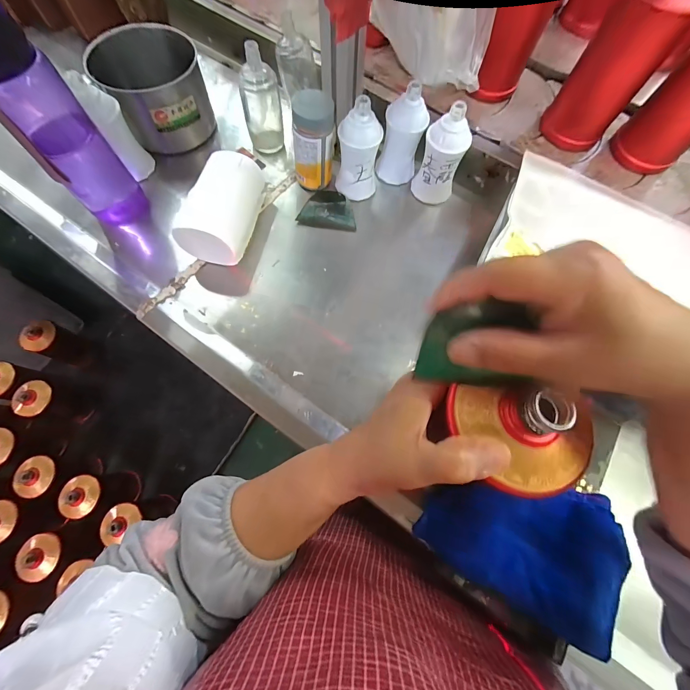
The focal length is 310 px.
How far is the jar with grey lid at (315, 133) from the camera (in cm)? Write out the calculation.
Edges: (311, 89), (316, 191)
Physical span ≈ 13.5 cm
Span in the image = √((316 - 311)² + (191 - 89)²) = 102 px
Distance = focal length × physical span / span in the image = 310 × 13.5 / 102 = 41.0 cm
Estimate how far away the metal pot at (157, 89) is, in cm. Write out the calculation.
Edges: (114, 28), (206, 142)
Physical span ≈ 21.1 cm
Span in the image = √((206 - 114)² + (142 - 28)²) = 146 px
Distance = focal length × physical span / span in the image = 310 × 21.1 / 146 = 44.8 cm
